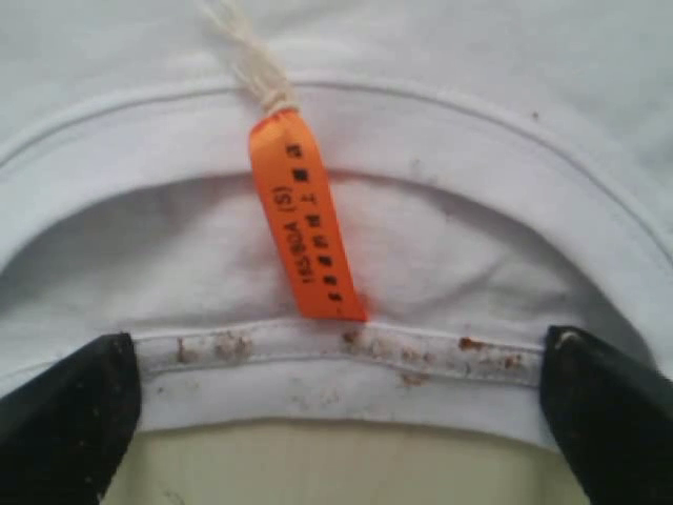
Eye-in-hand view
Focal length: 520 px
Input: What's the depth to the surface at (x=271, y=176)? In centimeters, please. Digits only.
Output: 10.3
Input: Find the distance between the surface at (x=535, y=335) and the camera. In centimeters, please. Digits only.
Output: 12.4
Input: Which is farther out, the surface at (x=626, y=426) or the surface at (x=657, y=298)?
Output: surface at (x=657, y=298)
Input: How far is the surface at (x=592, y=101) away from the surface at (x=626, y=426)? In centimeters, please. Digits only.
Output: 6.8
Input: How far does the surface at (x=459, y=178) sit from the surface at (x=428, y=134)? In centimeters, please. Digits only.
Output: 1.2
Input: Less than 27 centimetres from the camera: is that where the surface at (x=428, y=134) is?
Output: yes
